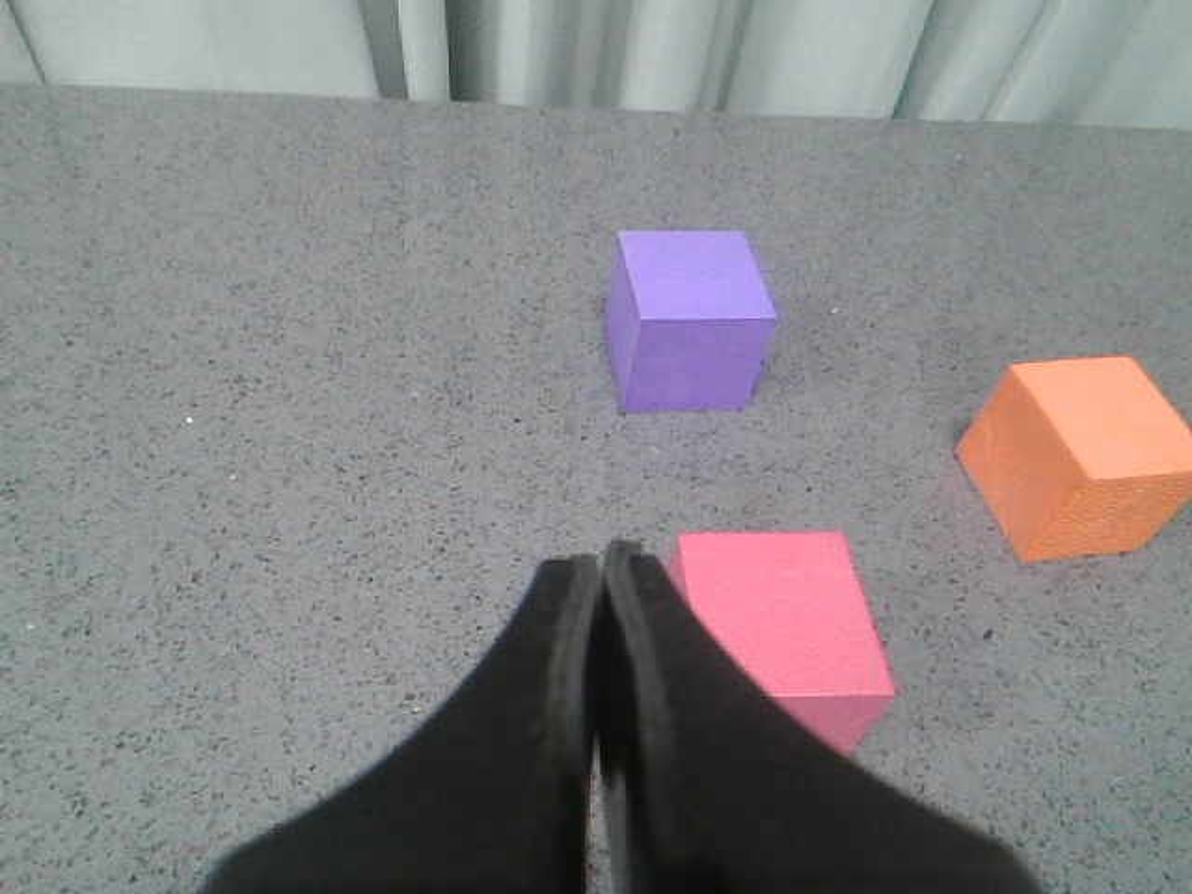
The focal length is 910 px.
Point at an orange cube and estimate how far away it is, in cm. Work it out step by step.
Position in the image: (1083, 455)
Opposite edges: (1066, 360), (1084, 555)
Size in the image = sqrt((1084 - 1066)^2 + (555 - 360)^2) = 196 px
True size ≈ 8.3 cm
Depth = focal length * true size / size in the image = 910 * 8.3 / 196 = 38.5 cm
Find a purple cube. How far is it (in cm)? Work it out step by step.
Position in the image: (690, 321)
Opposite edges: (690, 231), (690, 408)
Size in the image = 408 - 231 = 177 px
True size ≈ 8.2 cm
Depth = focal length * true size / size in the image = 910 * 8.2 / 177 = 42.2 cm
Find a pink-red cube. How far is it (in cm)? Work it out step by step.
Position in the image: (783, 626)
Opposite edges: (726, 532), (888, 702)
Size in the image = sqrt((888 - 726)^2 + (702 - 532)^2) = 235 px
True size ≈ 7.2 cm
Depth = focal length * true size / size in the image = 910 * 7.2 / 235 = 27.9 cm
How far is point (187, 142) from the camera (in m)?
0.533
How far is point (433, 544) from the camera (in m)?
0.366
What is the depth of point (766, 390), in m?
0.446
